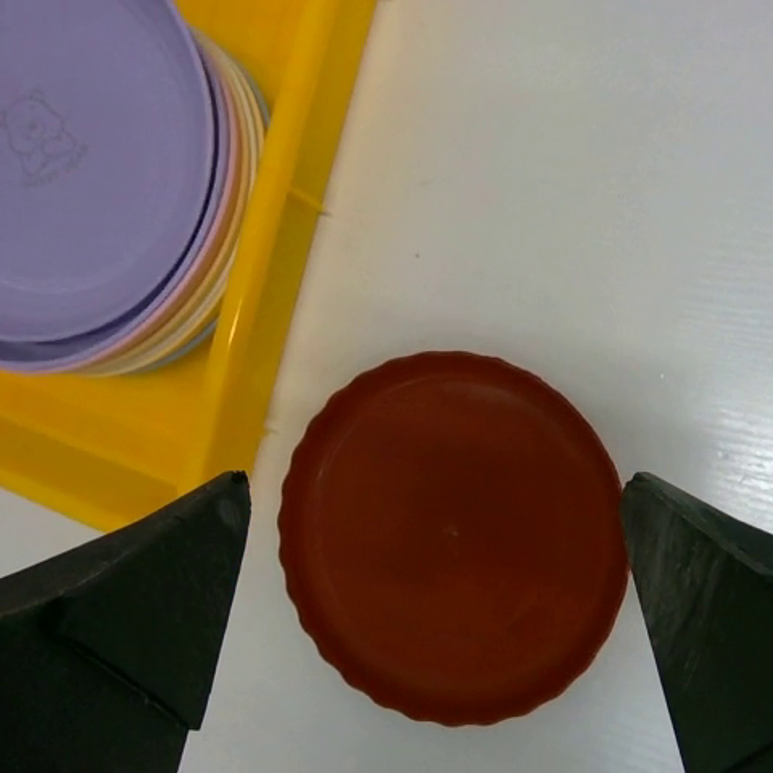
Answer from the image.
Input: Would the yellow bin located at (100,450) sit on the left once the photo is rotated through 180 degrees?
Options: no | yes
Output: no
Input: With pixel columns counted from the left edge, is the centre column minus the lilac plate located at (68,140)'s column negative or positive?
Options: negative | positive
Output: positive
